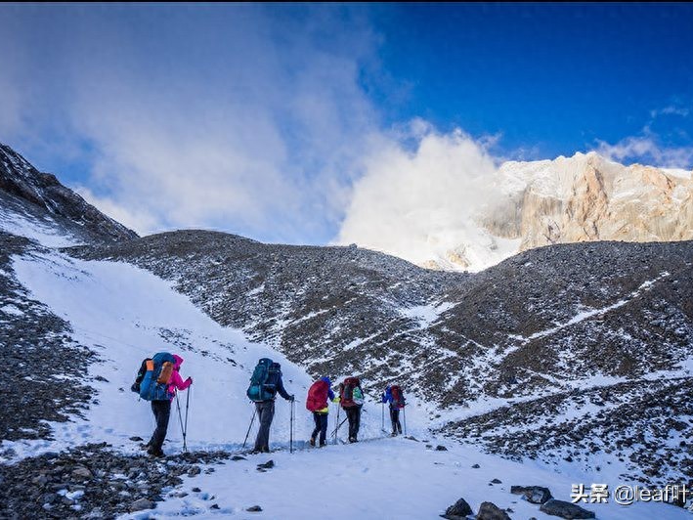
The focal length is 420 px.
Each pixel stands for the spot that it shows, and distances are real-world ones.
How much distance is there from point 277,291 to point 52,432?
3572 cm

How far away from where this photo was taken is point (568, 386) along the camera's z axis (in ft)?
80.9

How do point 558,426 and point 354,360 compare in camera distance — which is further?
point 354,360

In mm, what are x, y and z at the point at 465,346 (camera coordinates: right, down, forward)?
(8743, 6380, 31390)

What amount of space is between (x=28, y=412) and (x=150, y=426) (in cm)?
294

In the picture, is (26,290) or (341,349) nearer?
(26,290)

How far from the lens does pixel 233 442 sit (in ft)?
42.4

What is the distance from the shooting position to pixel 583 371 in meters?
25.9

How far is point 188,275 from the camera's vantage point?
4984 cm

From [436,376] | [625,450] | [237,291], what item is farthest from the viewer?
[237,291]

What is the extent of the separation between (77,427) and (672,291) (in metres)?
37.3

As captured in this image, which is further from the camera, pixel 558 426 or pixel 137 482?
pixel 558 426

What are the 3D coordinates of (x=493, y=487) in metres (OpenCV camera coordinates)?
(3.36, 5.23, 9.82)

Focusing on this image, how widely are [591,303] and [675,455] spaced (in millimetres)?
22297

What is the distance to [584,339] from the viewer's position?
95.6ft

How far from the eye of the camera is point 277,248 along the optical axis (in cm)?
5820

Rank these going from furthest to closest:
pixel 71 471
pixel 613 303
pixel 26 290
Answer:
pixel 613 303
pixel 26 290
pixel 71 471

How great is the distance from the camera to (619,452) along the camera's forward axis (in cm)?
1461

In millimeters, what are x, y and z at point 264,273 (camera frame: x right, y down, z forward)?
(-9708, 1577, 49564)

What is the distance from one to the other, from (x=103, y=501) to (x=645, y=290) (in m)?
38.0

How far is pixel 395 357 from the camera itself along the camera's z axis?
1231 inches

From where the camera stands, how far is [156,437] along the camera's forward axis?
9793mm

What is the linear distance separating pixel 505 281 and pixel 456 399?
64.1 ft
